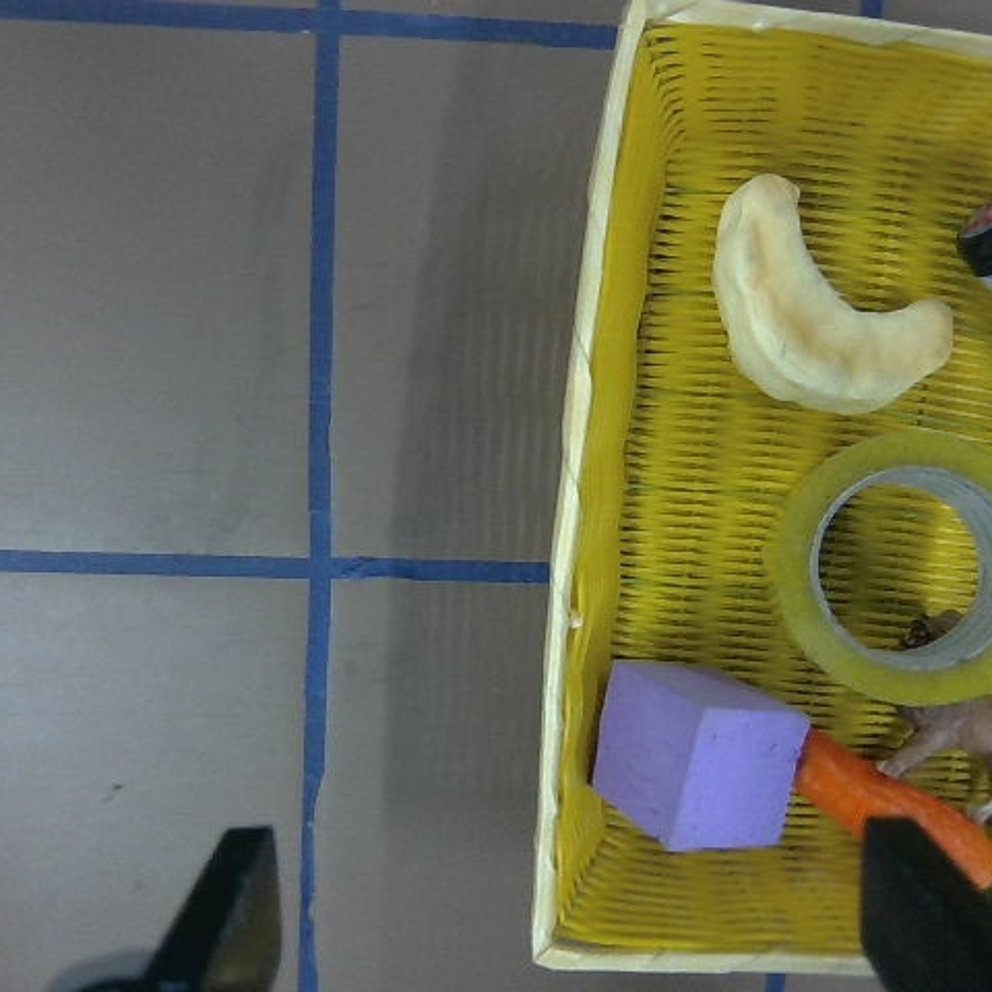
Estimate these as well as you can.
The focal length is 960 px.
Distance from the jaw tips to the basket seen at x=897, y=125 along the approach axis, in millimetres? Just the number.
271

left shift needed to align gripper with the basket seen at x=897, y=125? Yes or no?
No

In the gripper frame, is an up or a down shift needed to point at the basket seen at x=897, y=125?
up

